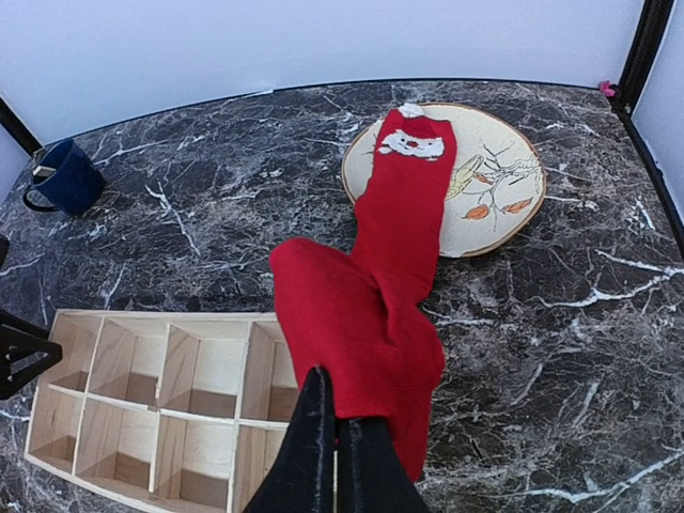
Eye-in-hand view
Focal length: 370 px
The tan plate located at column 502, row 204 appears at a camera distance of 12.5 inches.
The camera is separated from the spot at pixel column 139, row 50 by 18.5 inches.
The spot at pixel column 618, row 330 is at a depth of 9.7 inches.
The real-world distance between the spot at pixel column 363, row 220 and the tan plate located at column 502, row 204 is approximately 5.3 inches.
